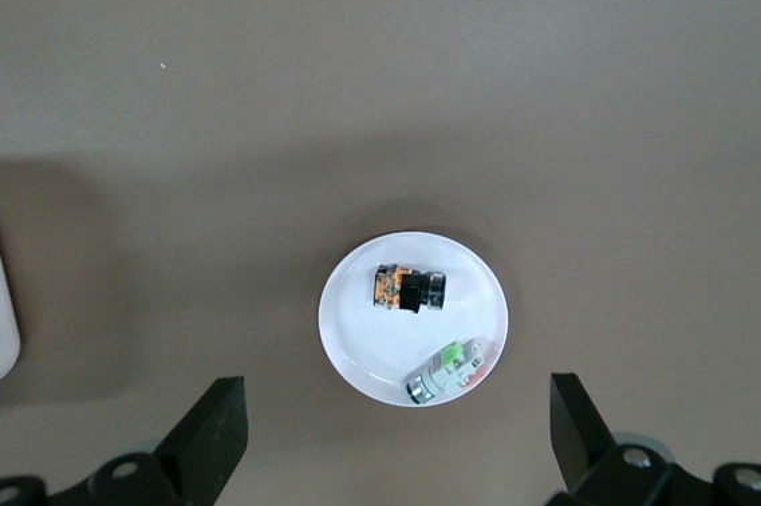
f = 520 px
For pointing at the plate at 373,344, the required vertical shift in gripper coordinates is down.
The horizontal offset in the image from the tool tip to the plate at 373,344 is 5 cm left.
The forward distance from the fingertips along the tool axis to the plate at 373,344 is 35 cm.
